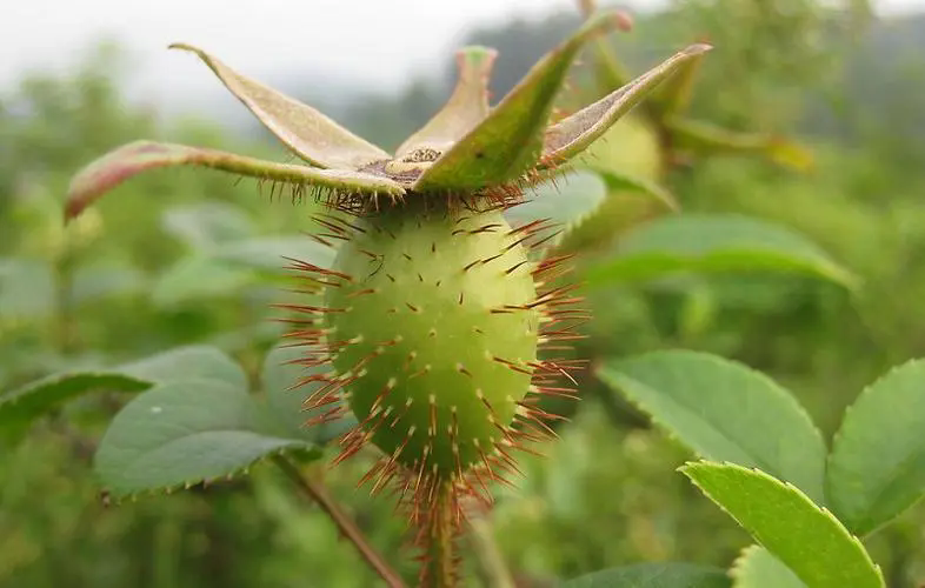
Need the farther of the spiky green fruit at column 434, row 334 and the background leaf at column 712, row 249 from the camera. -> It would be the background leaf.
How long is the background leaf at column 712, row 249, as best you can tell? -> Maybe 3 centimetres.
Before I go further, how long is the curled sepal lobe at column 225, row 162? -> About 2 centimetres.
